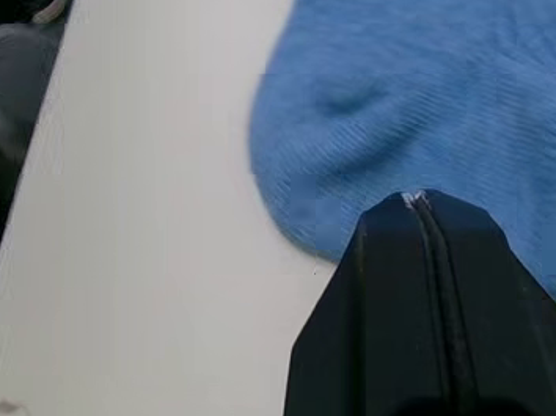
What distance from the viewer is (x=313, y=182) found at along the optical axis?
110 millimetres

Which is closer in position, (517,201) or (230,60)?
(517,201)

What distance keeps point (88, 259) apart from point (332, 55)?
6.1 centimetres

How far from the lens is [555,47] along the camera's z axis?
4.19 inches

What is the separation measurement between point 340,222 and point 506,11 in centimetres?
5.4

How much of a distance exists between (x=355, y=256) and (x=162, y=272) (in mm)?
49

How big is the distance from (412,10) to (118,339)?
0.275 feet

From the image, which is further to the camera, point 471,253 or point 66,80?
point 66,80

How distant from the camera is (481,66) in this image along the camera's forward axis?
109mm

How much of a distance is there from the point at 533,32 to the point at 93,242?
0.093 metres

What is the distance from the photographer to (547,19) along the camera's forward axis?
11.0 centimetres

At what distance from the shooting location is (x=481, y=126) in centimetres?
10.3

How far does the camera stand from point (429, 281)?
0.069 meters

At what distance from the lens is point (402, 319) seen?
63mm

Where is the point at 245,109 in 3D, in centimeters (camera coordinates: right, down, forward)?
(-0.6, -2.0, 12.7)

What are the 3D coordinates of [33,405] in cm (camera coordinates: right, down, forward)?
(-4.0, 3.2, 11.1)

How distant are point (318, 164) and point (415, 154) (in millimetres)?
18

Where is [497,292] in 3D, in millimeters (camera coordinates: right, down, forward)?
(24, 9, 66)

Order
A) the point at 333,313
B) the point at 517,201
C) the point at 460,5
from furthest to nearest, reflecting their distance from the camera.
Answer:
1. the point at 460,5
2. the point at 517,201
3. the point at 333,313

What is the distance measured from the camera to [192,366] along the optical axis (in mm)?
105

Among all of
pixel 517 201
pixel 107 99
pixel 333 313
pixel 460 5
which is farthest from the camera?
pixel 107 99

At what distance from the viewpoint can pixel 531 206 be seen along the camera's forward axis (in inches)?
3.67

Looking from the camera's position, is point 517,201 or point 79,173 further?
point 79,173
